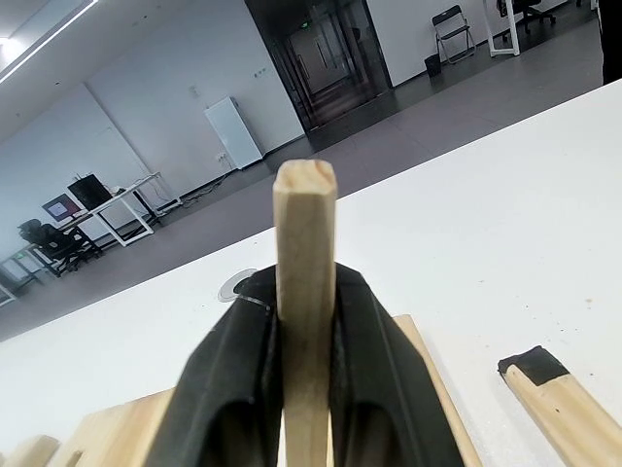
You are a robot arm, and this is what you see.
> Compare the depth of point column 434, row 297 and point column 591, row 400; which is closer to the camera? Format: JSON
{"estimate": "point column 591, row 400"}
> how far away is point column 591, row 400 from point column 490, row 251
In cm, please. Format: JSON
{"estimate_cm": 12.8}
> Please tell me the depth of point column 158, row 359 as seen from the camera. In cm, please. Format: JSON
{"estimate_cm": 30.8}
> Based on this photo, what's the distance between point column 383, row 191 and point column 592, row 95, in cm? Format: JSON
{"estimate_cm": 27.9}
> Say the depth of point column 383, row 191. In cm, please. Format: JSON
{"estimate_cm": 41.1}
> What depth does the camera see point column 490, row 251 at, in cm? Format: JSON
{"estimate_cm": 23.0}
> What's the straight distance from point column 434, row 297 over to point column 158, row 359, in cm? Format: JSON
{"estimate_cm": 27.6}
